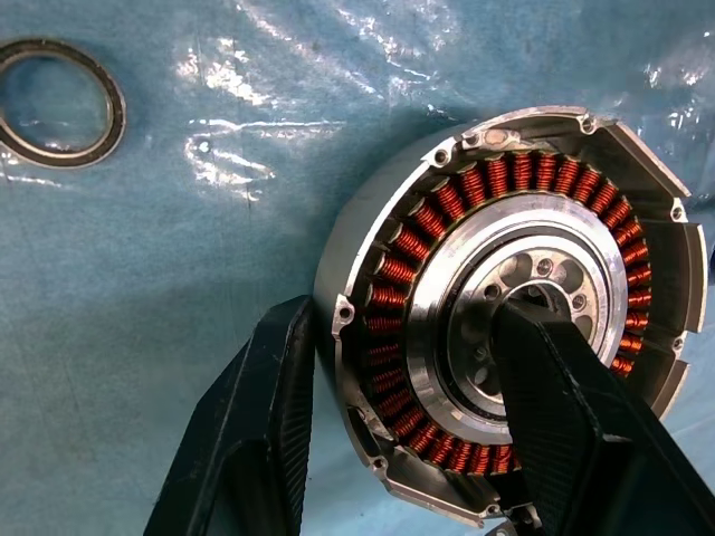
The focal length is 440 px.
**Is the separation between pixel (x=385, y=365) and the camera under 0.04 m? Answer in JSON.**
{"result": false}

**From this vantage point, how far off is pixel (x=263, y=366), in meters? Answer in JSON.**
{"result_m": 0.074}

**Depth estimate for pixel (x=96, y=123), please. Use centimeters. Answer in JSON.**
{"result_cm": 8.0}

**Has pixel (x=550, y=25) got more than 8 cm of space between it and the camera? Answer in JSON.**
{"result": true}

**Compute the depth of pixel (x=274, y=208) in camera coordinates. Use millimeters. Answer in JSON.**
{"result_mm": 99}

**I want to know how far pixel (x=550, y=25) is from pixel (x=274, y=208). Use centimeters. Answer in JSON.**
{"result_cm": 8.8}

